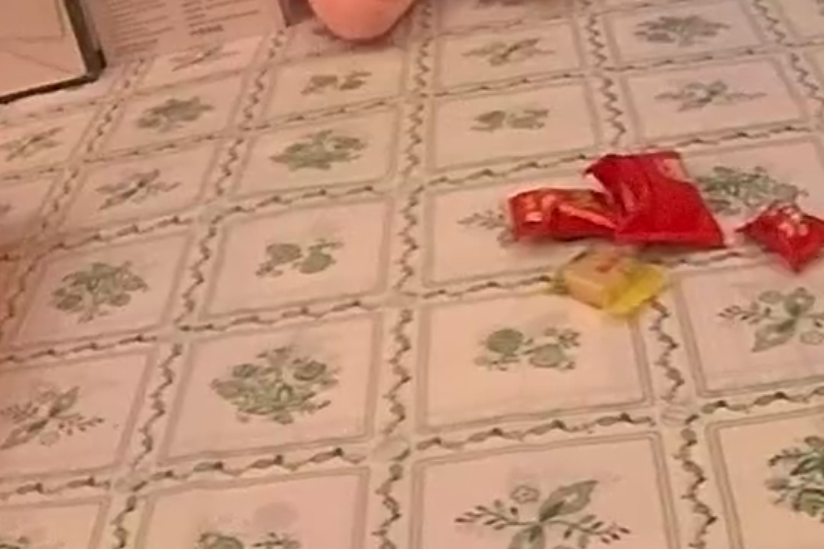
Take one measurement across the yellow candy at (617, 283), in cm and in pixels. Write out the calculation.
Physical size ≈ 3.8 cm
Edge pixels: (568, 262), (655, 299)
Size in pixels = √((655 - 568)² + (299 - 262)²) = 95 px
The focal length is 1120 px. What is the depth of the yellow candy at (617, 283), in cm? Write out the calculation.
Depth = focal length × physical size / size in pixels = 1120 × 3.8 / 95 = 44.8 cm
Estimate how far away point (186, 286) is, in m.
0.50
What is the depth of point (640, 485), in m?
0.36
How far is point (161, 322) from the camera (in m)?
0.48
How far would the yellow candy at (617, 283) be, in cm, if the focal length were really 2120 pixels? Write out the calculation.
Depth = focal length × physical size / size in pixels = 2120 × 3.8 / 95 = 84.8 cm
